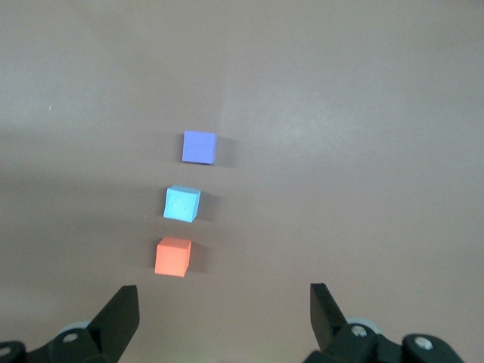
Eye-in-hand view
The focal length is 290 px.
Not the length, the width: how wide is the blue block seen at 182,198? (Unit: centimetres)

6.5 cm

The orange block seen at 172,249 width? (Unit: centimetres)

6.7 cm

